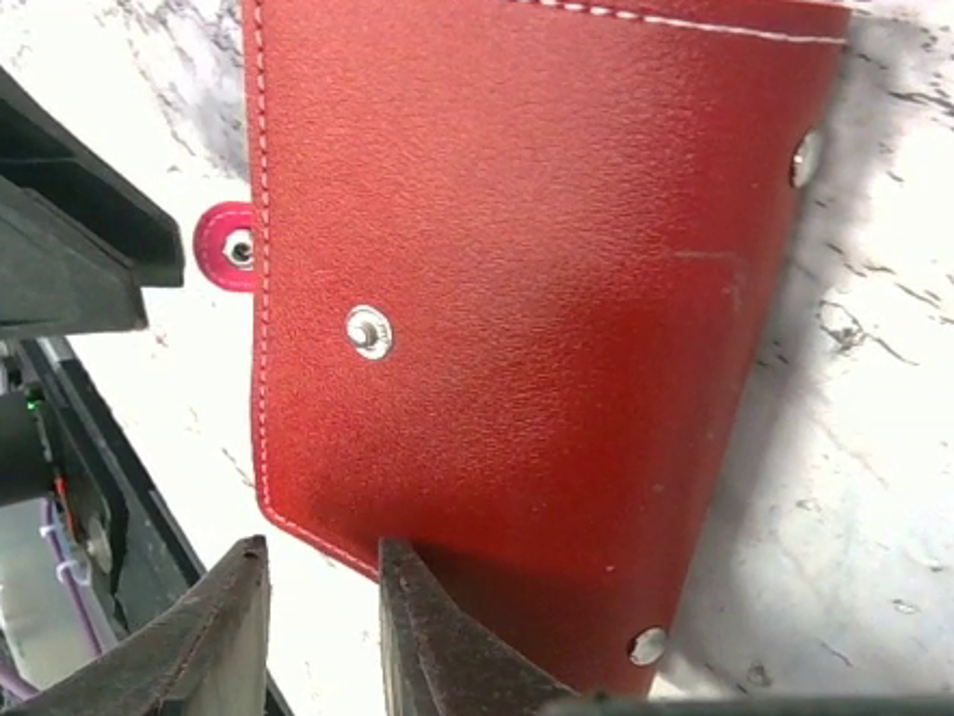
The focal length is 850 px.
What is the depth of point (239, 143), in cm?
23.1
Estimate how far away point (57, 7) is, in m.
0.33
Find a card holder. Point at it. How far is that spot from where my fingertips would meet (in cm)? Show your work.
Where the fingertips would meet: at (321, 556), depth ≈ 14.9 cm
Card holder: at (528, 174), depth ≈ 10.4 cm
Forward = object depth - fingertip depth = 10.4 - 14.9 = -4.5 cm
Right of the fingertips ≈ 2.7 cm
Down from the fingertips ≈ -5.3 cm
Straight-line distance = √(forward² + right² + down²) = √((-4.5)² + 2.7² + (-5.3)²) = 7.5 cm
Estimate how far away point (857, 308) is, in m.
0.10
